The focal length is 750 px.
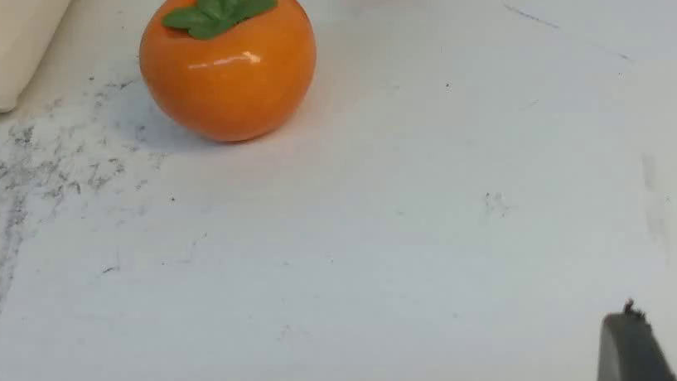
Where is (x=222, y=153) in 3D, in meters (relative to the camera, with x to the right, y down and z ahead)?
(-0.056, -0.018, 0.376)

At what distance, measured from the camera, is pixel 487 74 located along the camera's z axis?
0.39 meters

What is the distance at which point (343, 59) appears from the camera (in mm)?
421

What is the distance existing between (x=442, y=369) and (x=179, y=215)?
0.484ft

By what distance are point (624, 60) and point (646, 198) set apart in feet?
0.34

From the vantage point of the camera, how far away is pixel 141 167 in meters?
0.38

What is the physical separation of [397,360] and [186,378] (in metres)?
0.08

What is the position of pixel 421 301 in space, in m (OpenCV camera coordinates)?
(0.031, 0.042, 0.284)

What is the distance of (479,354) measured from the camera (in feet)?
0.86

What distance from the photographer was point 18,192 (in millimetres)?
382

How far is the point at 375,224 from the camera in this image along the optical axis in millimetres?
319

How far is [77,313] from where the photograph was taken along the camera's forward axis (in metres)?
0.31

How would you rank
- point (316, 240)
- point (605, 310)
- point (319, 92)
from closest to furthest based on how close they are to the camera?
1. point (605, 310)
2. point (316, 240)
3. point (319, 92)

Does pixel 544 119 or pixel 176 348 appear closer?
pixel 176 348

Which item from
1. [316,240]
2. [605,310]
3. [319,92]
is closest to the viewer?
[605,310]

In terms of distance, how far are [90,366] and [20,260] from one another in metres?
0.08

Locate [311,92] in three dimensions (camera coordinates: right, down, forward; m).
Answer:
(-0.014, -0.052, 0.402)

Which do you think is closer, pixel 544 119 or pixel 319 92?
pixel 544 119

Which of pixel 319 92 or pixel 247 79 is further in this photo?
pixel 319 92

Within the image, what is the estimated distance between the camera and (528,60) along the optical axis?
1.271ft

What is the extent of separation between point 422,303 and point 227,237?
0.312 feet

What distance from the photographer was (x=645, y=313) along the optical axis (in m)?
0.26

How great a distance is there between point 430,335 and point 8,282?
18.4 cm
